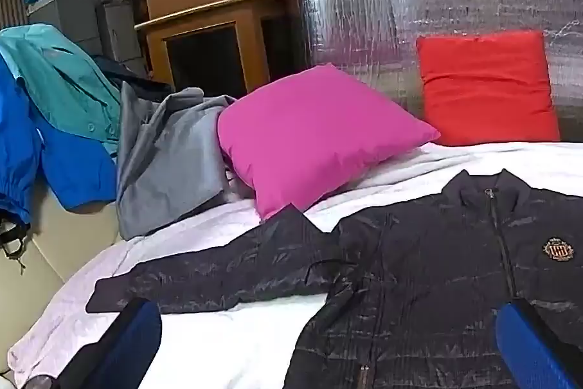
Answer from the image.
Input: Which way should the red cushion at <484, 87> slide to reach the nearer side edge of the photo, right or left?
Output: right
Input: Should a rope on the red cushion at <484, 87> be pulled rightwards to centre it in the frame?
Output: no
